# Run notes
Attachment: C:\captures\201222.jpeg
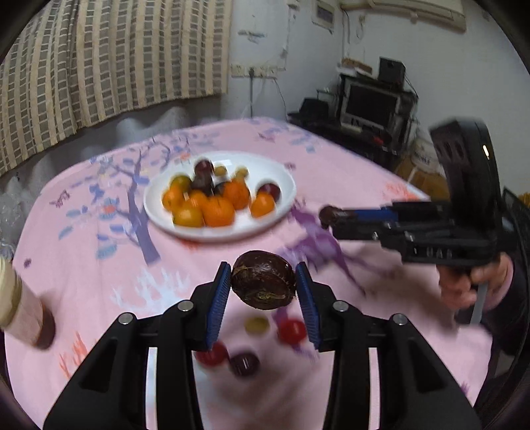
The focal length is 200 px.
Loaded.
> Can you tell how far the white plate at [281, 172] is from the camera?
roughly 372 mm
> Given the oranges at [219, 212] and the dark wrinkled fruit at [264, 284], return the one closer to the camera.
the dark wrinkled fruit
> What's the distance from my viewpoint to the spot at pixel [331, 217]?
roughly 170 mm
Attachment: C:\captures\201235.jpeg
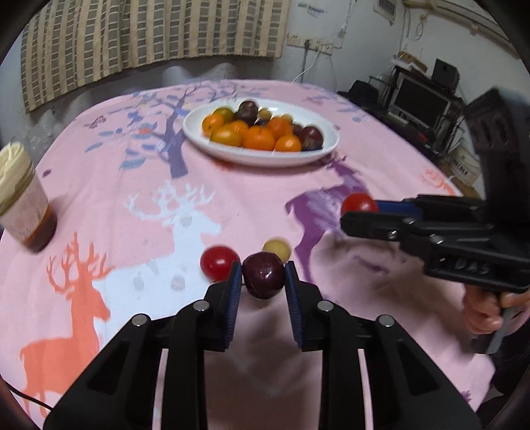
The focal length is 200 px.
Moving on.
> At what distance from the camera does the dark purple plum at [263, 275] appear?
roughly 109 mm
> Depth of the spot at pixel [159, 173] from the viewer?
roughly 234 mm
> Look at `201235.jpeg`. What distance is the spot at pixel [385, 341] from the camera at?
roughly 52 mm
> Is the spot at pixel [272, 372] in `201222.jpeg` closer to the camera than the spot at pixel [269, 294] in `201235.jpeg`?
no
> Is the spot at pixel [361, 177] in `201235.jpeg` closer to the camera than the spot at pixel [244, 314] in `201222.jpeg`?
no
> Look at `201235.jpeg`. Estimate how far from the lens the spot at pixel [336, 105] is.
roughly 532 mm
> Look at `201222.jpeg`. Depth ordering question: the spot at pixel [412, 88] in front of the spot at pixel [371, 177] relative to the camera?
no
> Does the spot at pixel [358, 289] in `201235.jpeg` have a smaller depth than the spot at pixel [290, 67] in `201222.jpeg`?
yes
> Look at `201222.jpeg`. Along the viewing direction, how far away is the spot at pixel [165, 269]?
roughly 227 mm
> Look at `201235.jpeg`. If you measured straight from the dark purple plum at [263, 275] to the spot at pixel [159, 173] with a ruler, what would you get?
roughly 203 mm
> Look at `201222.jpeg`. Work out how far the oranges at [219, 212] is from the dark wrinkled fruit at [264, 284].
roughly 170 mm
